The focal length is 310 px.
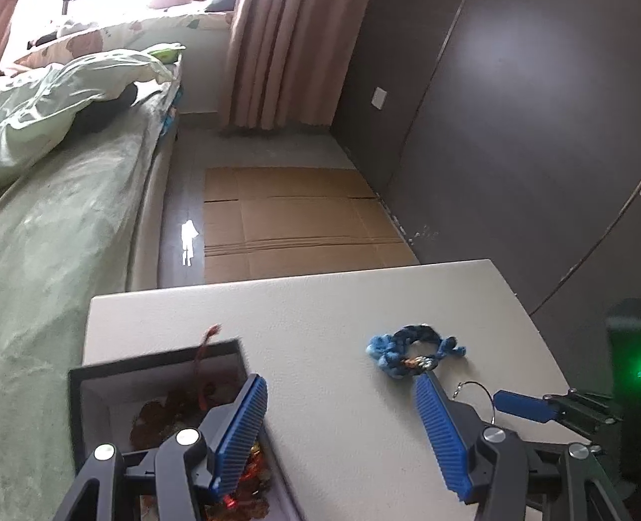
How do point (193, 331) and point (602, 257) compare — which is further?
point (602, 257)

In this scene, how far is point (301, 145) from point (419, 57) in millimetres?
767

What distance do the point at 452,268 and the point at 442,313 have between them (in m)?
0.074

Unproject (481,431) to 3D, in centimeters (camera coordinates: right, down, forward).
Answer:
(4.6, 4.8, 6.9)

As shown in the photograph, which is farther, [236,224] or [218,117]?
[218,117]

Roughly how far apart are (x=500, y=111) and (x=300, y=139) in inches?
43.79

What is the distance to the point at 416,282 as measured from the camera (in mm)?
304

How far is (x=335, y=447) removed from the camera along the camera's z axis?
178 millimetres

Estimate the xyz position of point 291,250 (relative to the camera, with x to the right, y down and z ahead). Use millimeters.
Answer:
(-92, -33, 958)

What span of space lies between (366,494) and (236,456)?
137 millimetres

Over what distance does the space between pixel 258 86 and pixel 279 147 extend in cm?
33.8

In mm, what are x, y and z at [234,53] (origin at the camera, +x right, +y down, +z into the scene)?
(-406, -957, 1128)

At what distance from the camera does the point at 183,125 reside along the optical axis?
141.2 cm

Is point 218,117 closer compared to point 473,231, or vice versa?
point 473,231

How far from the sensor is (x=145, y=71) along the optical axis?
0.488 metres

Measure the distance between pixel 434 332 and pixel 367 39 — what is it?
1.494 metres

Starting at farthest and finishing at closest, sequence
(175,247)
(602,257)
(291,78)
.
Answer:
(291,78) > (175,247) > (602,257)

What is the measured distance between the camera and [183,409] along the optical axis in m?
0.150

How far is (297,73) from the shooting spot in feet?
4.297

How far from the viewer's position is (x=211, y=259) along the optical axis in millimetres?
872

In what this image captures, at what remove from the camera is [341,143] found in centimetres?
156.2

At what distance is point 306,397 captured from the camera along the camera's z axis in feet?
0.659

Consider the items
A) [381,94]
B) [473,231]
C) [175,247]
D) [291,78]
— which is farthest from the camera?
[291,78]
